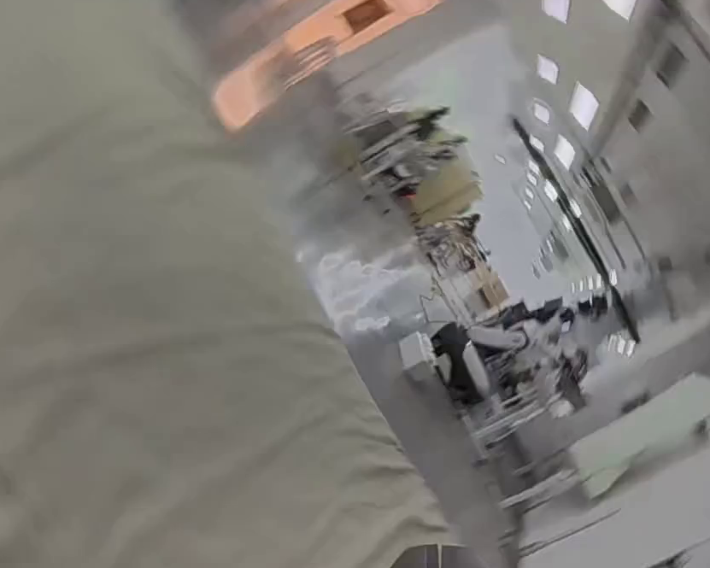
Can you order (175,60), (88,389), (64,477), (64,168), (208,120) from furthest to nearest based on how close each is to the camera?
(208,120), (175,60), (64,168), (88,389), (64,477)

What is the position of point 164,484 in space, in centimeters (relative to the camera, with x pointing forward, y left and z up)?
(39.3, 17.7, -17.2)

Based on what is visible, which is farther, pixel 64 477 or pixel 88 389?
pixel 88 389

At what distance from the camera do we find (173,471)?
0.410 meters

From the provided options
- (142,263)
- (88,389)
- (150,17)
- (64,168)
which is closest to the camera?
(88,389)

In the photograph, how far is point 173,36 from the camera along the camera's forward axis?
2.214 feet

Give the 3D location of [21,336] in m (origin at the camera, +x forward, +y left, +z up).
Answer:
(0.304, 0.245, -0.029)

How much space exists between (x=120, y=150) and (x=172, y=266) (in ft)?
0.463

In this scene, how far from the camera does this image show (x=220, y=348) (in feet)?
1.872

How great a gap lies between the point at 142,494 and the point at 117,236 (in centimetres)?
24.0

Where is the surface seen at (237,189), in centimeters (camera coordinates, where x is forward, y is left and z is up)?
(76.8, 19.1, 15.3)

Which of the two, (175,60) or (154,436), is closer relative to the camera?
(154,436)

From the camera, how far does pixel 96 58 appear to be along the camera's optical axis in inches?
18.48

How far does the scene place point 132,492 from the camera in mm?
352

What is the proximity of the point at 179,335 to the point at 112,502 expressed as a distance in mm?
206

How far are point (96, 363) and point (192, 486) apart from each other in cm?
15.0

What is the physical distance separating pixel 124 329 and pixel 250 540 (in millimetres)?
259

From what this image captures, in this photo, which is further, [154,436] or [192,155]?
[192,155]

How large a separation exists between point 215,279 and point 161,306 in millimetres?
135

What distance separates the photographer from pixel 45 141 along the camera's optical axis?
374 millimetres

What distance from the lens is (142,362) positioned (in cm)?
42.8

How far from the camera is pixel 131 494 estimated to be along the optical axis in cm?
34.9

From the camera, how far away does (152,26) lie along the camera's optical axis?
24.03 inches
